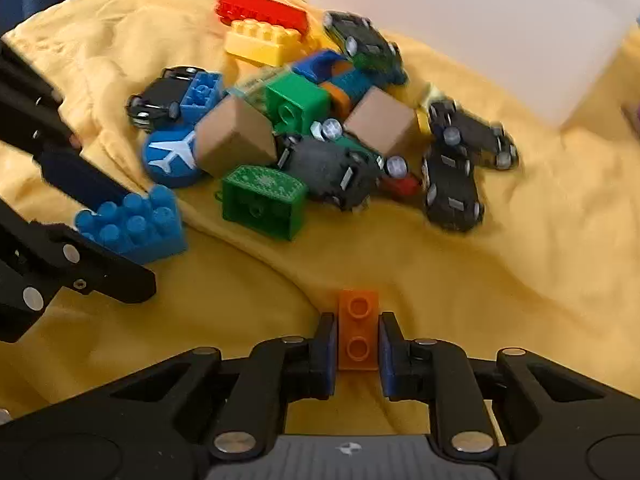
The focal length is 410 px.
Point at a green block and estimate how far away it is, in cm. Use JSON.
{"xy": [263, 199], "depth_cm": 16.8}
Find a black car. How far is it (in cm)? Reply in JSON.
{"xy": [338, 175], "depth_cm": 17.8}
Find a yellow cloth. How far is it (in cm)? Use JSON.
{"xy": [594, 263], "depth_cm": 20.5}
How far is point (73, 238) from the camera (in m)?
0.11
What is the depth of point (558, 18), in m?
0.21
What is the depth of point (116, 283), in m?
0.13
